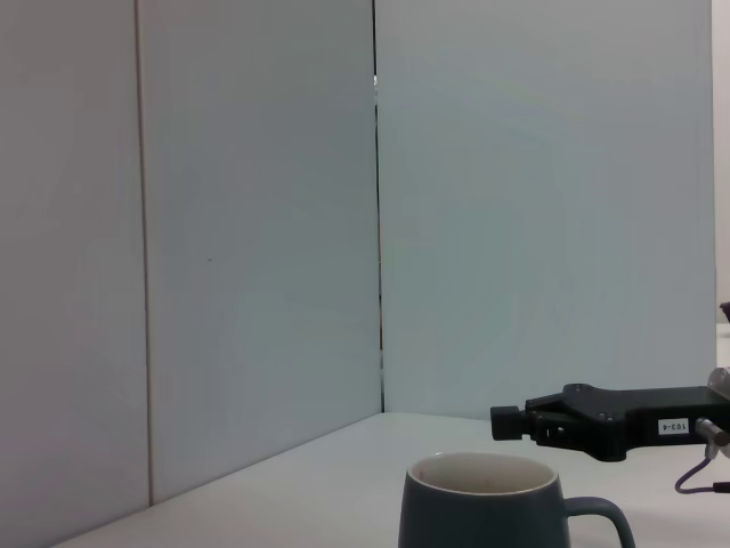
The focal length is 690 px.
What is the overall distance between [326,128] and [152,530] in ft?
1.59

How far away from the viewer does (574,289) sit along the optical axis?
814 millimetres

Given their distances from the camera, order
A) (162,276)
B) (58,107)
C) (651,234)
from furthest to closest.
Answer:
(651,234) → (162,276) → (58,107)

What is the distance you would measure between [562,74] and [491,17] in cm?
12.0

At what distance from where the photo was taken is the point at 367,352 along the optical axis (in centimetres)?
91.4

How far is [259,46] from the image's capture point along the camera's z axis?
0.72m

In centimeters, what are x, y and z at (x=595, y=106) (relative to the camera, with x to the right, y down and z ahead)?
(27.0, -19.3, 79.2)

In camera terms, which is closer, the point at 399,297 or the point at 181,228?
the point at 181,228

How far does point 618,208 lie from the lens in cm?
78.4

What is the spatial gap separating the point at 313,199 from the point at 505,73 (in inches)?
11.13

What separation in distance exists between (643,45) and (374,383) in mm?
516

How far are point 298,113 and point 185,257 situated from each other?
9.45 inches

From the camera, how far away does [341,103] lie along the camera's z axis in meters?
0.86

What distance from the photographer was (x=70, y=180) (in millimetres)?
530

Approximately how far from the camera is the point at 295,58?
0.78 metres

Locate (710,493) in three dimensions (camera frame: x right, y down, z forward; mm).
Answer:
(292, 180, 581)

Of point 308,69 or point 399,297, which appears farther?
point 399,297

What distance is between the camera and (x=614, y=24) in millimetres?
778

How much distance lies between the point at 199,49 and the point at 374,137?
0.33 meters

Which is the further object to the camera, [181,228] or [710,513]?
[181,228]

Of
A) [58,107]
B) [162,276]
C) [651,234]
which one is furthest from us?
[651,234]

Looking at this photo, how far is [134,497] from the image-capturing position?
583mm

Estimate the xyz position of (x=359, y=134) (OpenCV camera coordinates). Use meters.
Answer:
(0.003, -0.184, 0.894)
